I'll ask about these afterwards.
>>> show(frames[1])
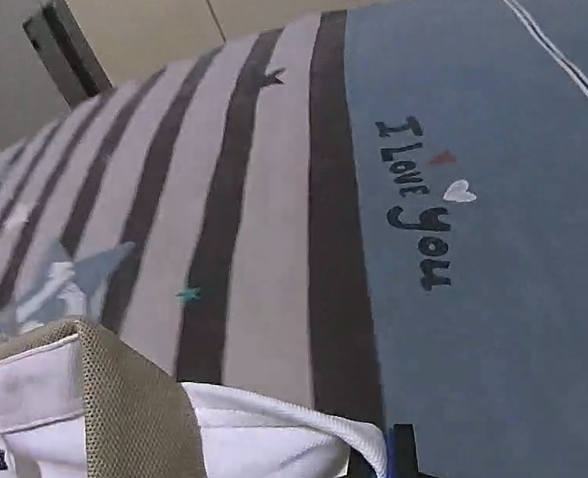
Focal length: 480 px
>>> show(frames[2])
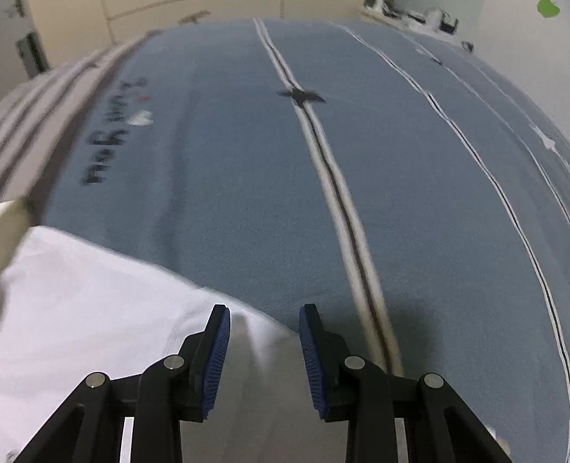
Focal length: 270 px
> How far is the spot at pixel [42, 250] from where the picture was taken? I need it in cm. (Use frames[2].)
roughly 13.0 cm
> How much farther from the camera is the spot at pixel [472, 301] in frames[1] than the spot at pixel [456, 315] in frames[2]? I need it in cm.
14.0 cm
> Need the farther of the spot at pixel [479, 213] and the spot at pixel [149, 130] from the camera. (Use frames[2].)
the spot at pixel [149, 130]
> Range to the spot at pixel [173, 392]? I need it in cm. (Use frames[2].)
roughly 6.2 cm
